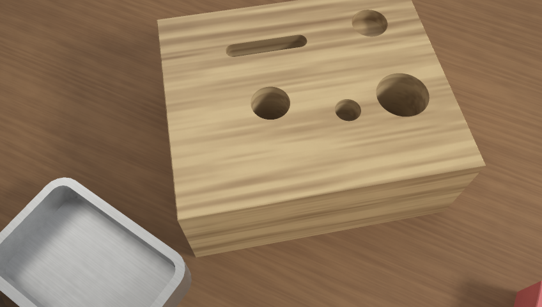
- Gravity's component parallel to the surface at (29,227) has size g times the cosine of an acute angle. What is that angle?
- 0°
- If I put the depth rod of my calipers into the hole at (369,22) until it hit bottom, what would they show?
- 9 millimeters
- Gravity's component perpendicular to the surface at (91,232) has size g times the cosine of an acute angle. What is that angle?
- 0°
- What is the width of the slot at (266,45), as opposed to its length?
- 10 millimeters
